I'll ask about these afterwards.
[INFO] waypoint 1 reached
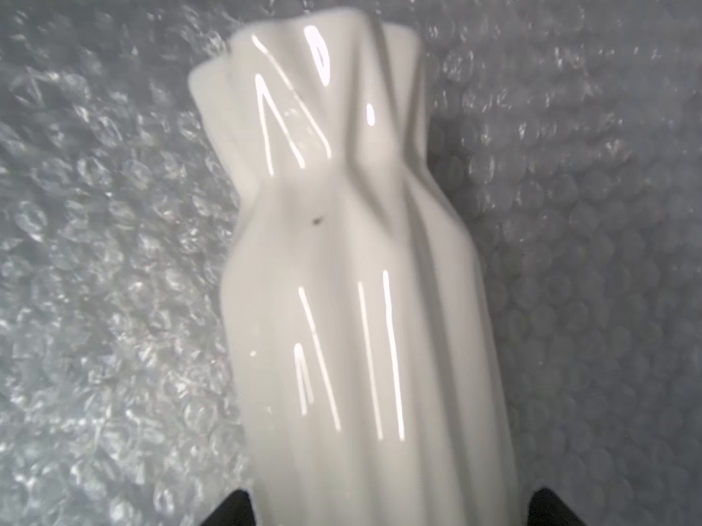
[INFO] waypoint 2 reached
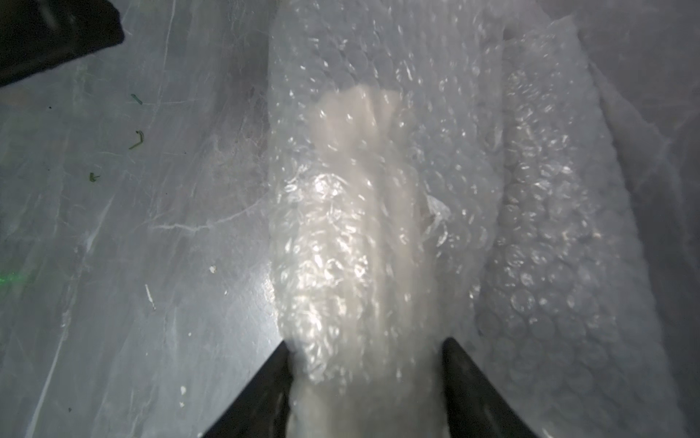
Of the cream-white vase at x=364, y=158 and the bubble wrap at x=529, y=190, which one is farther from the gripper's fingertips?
the bubble wrap

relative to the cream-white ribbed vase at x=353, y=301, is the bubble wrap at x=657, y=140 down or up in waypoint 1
up

